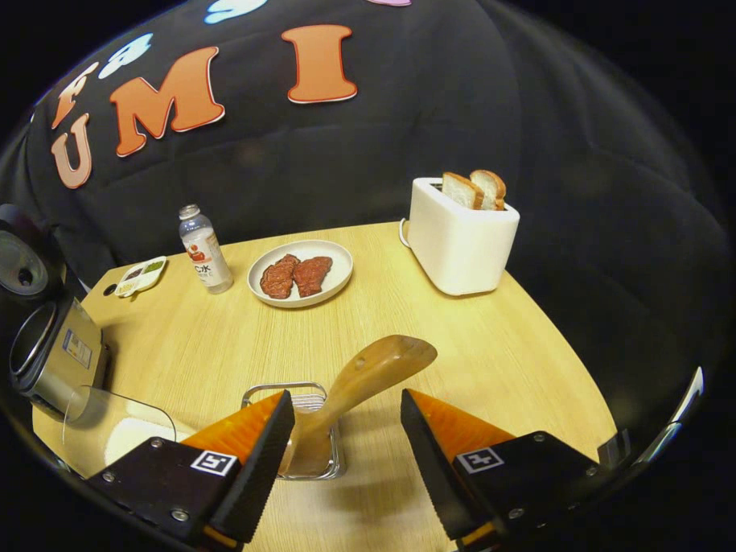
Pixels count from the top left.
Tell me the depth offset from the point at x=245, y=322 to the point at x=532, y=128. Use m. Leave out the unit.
0.112

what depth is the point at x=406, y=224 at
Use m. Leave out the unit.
0.631

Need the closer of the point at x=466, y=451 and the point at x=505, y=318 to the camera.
point at x=466, y=451

